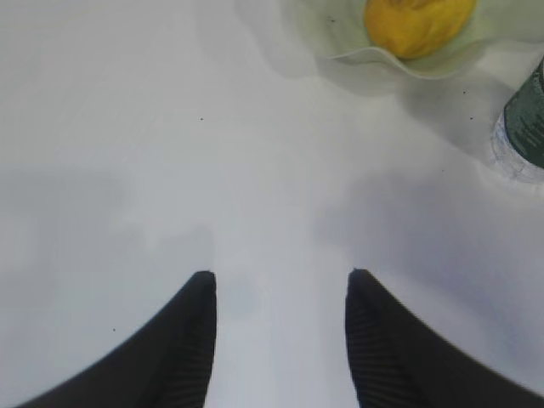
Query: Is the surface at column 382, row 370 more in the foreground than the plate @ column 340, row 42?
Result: Yes
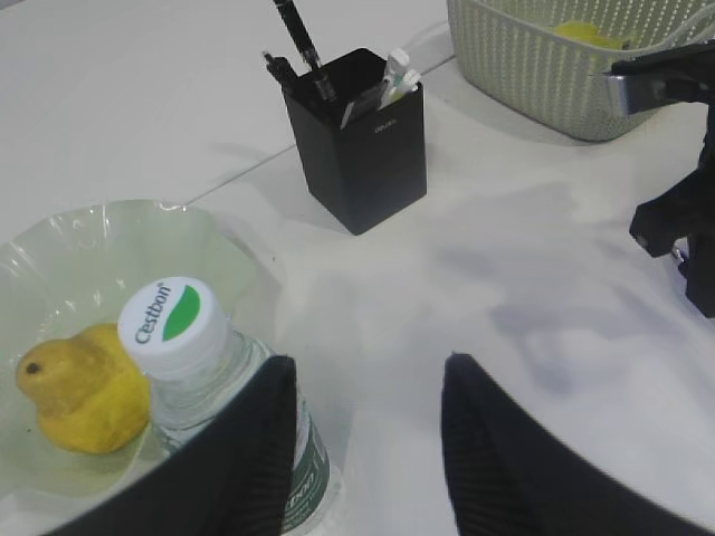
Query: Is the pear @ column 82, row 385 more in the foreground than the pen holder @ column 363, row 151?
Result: Yes
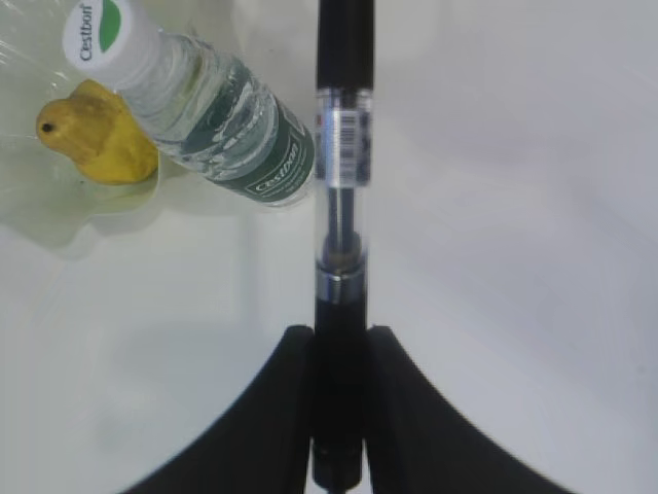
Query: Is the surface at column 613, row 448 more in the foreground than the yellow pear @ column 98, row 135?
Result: Yes
